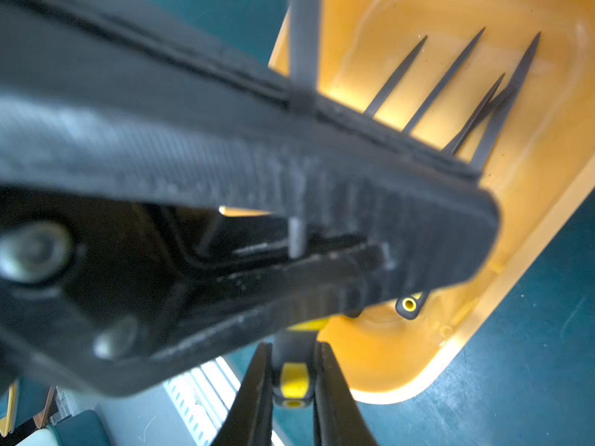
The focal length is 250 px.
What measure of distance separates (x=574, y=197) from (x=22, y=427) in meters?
1.075

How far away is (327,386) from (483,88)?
0.193m

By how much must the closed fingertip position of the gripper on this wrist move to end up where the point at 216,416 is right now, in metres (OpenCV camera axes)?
(-0.089, 0.161, 0.193)

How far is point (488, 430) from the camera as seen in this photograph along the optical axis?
0.568ft

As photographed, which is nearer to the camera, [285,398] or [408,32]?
[285,398]

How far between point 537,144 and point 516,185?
2.4 cm

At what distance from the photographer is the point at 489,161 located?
0.167 metres

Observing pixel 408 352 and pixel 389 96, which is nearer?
pixel 408 352

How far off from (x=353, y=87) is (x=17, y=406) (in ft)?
2.831

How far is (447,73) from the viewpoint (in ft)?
0.577

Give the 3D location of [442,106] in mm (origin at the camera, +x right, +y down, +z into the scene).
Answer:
(98, -74, 178)

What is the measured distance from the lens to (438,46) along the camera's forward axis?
0.583 ft

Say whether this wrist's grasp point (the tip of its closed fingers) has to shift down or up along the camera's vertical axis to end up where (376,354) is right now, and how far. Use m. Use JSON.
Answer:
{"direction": "down", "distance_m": 0.031}

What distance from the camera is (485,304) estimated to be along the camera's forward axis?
0.115 meters

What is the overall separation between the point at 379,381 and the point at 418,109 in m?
0.168

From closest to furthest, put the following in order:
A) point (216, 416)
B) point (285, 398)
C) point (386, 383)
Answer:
point (285, 398) < point (386, 383) < point (216, 416)

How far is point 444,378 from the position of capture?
18.4 centimetres

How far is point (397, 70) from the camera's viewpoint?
0.620 ft

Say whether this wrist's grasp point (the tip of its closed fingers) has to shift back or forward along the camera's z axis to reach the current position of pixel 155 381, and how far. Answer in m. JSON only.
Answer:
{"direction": "back", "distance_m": 0.050}

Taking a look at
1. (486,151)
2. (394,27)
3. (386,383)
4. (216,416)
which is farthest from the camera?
(216,416)

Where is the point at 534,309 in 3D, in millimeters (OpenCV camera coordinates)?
(141, 48, 160)

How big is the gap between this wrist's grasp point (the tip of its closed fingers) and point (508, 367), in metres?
0.159

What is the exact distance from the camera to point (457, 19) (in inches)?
6.77

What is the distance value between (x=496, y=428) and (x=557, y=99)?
0.191m

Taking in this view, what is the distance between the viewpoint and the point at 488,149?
0.546ft

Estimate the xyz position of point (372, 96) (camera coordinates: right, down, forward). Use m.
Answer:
(0.058, -0.092, 0.198)

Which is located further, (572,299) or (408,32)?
(408,32)
